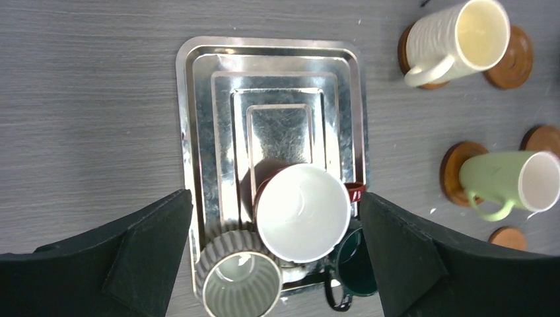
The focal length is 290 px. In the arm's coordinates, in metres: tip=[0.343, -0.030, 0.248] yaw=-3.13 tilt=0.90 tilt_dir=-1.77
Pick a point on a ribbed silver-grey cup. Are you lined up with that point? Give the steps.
Ribbed silver-grey cup: pixel (238, 277)
Spot straight below the gripper: (231, 173)
Gap right in the picture ≈ 0.006 m
Gap up in the picture ≈ -0.132 m
Picture right, in the arm's axes = (cos(yaw), sin(yaw)) = (cos(-3.13), sin(-3.13)) = (-1.000, -0.012)
Picture up, in the arm's axes = (-sin(yaw), cos(yaw)) = (0.012, -1.000)
Move = gap right * picture right + gap up * picture up = 0.006 * (-1.000, -0.012) + (-0.132) * (0.012, -1.000) = (-0.008, 0.132) m
Goal = tip + move = (0.343, -0.030) + (-0.008, 0.132) = (0.335, 0.102) m
Length of the move = sqrt((-0.008)^2 + 0.132^2) = 0.132 m
Lined up (within 0.02 m)? 0.132 >= 0.02, so no
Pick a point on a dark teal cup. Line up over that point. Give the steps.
Dark teal cup: pixel (349, 267)
Spot straight below the gripper: (231, 173)
Gap right in the picture ≈ 0.161 m
Gap up in the picture ≈ -0.133 m
Picture right, in the arm's axes = (cos(yaw), sin(yaw)) = (cos(-3.13), sin(-3.13)) = (-1.000, -0.012)
Picture up, in the arm's axes = (-sin(yaw), cos(yaw)) = (0.012, -1.000)
Move = gap right * picture right + gap up * picture up = 0.161 * (-1.000, -0.012) + (-0.133) * (0.012, -1.000) = (-0.163, 0.131) m
Goal = tip + move = (0.343, -0.030) + (-0.163, 0.131) = (0.180, 0.101) m
Length of the move = sqrt((-0.163)^2 + 0.131^2) = 0.209 m
Lined up before moving (within 0.02 m)? 0.209 >= 0.02, so no
